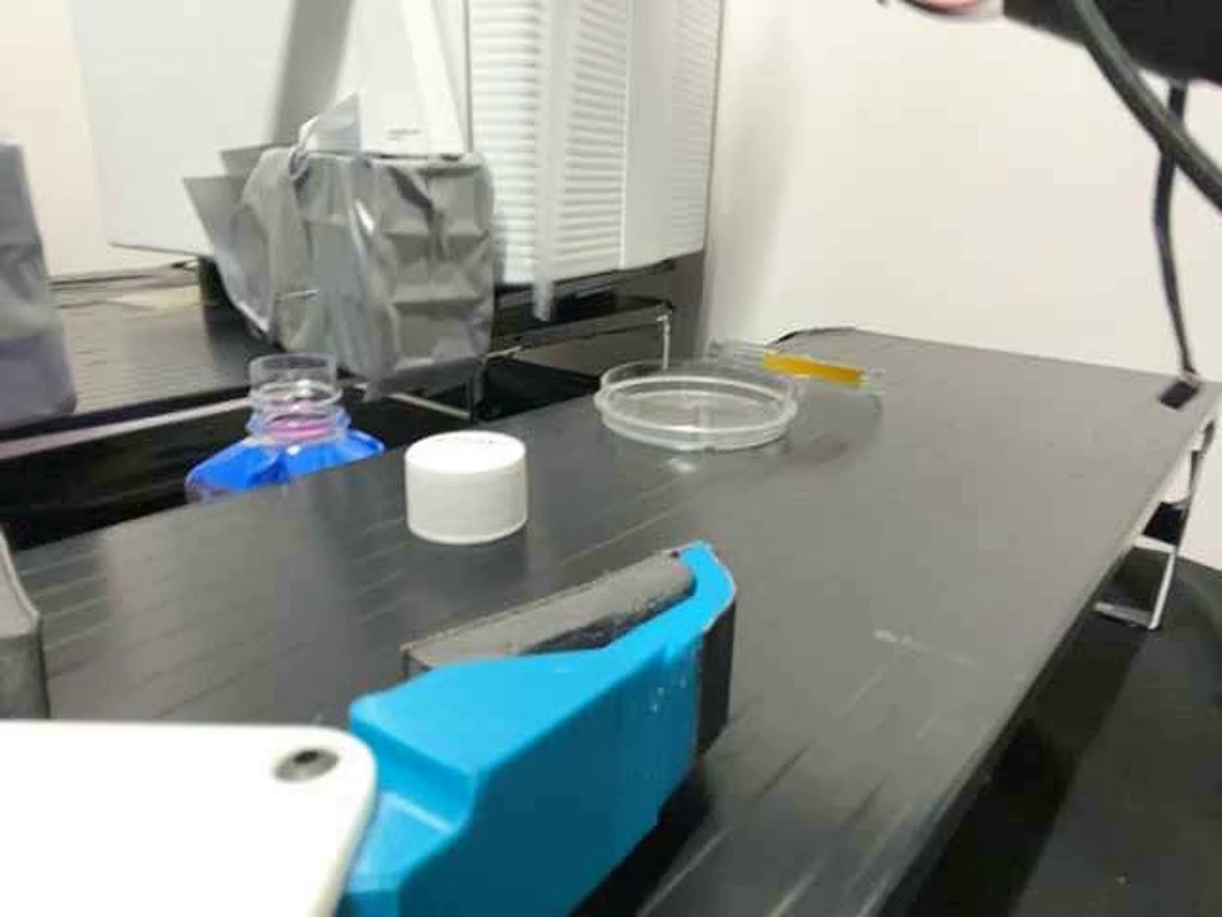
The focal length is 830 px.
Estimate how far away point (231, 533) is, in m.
0.27
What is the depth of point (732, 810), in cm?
15.4
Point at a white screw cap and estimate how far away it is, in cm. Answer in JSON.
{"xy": [468, 488], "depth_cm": 26.0}
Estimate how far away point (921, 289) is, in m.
0.71
